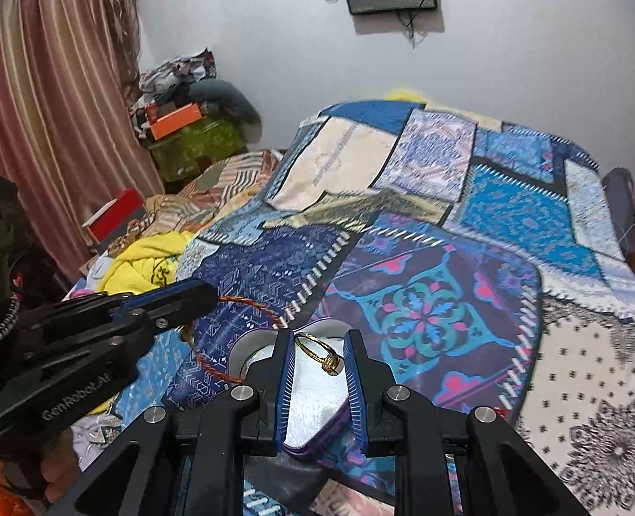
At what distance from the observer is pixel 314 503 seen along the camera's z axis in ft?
0.433

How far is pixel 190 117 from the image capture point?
1294 millimetres

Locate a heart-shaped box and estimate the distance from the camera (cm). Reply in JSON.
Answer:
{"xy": [319, 402], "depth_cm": 16.6}

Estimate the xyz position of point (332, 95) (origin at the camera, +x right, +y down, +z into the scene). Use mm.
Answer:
(82, -855, 1331)

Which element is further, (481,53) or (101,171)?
(101,171)

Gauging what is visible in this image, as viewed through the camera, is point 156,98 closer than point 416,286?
No

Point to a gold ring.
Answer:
(319, 353)

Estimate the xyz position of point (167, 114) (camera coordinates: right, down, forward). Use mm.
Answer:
(-801, -779, 1247)

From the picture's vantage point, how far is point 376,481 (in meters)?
0.142

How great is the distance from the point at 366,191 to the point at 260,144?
4.755ft

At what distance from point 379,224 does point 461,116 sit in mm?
504

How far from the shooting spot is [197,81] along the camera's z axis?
1.305 metres

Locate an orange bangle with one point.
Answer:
(250, 303)

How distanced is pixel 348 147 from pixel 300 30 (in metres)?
1.083

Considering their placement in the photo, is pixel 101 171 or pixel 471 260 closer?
pixel 471 260

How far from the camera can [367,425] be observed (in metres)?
0.067

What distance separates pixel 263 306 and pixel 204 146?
1.463 meters

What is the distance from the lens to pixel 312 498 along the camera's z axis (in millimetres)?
135

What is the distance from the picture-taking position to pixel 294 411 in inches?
6.44

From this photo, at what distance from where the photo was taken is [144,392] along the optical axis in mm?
285
